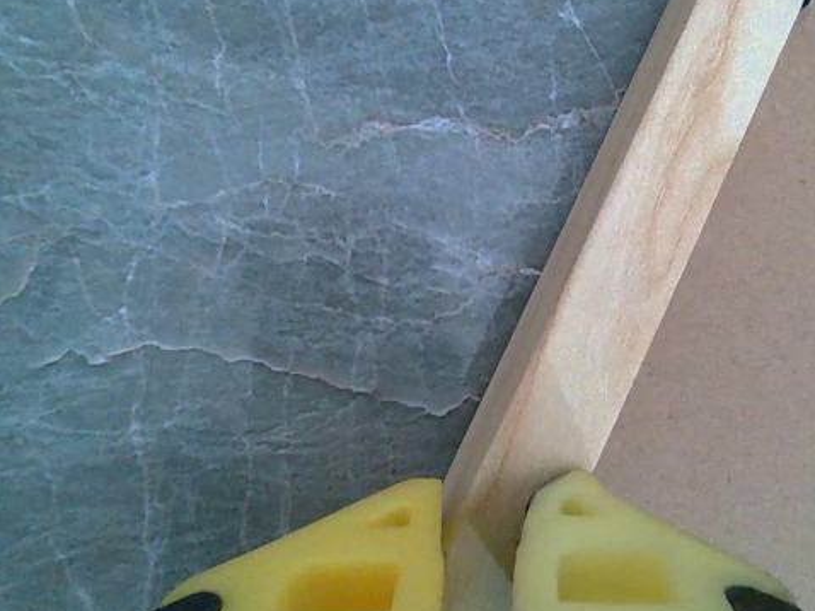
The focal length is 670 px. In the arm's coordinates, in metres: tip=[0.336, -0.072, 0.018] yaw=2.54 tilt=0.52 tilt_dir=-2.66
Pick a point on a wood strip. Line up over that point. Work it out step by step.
Wood strip: pixel (563, 379)
Going straight down, the gripper lands at: (489, 514)
Offset right in the image ≈ 0.009 m
Offset up in the image ≈ 0.018 m
Image right, in the arm's axes = (cos(yaw), sin(yaw)) = (cos(2.54), sin(2.54)) = (-0.824, 0.566)
Image up, in the arm's axes = (-sin(yaw), cos(yaw)) = (-0.566, -0.824)
Move = offset right * image right + offset up * image up = 0.009 * (-0.824, 0.566) + 0.018 * (-0.566, -0.824) = (-0.018, -0.010) m
New position = tip + move = (0.336, -0.072) + (-0.018, -0.010) = (0.318, -0.082) m
Length of the move = sqrt((-0.018)^2 + (-0.010)^2) = 0.021 m
Lined up before moving (within 0.02 m)? 0.021 >= 0.02, so no
